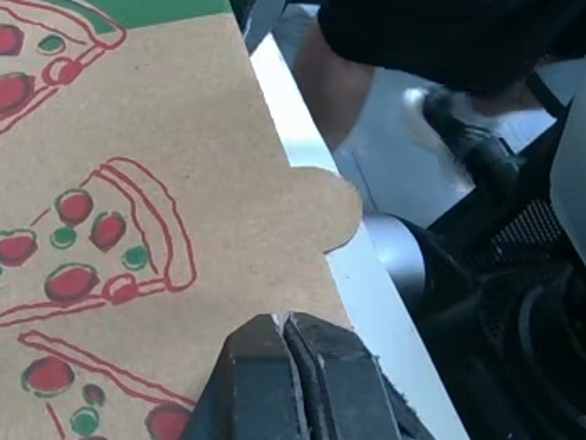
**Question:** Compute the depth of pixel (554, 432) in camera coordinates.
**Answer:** 11.7 in

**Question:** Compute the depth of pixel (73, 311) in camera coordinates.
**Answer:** 4.1 in

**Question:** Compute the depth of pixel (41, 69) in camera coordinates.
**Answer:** 5.4 in

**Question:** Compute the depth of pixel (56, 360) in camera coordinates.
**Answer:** 3.9 in

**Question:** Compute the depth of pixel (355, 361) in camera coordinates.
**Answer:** 2.9 in

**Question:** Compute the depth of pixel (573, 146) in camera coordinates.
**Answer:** 10.1 in

